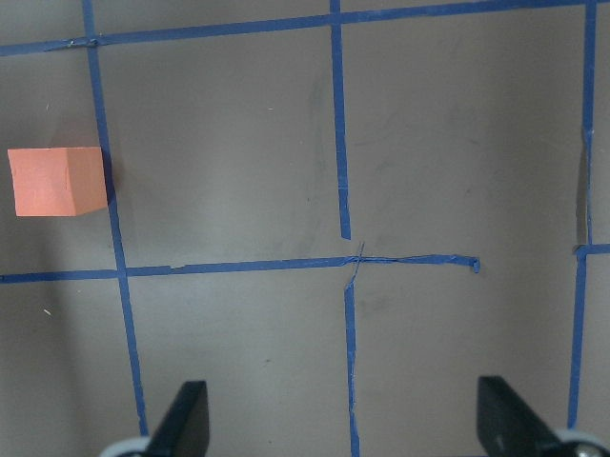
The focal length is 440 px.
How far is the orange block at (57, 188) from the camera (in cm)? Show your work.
Actual size ~ 6.2 cm
Edges: (56, 148), (58, 215)
Size in the image = sqrt((58 - 56)**2 + (215 - 148)**2) = 67 px
Distance from the camera = focal length * actual size / size in the image = 440 * 6.2 / 67 = 40.7 cm
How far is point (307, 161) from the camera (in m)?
0.445
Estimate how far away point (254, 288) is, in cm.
47.4
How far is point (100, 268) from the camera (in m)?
0.480
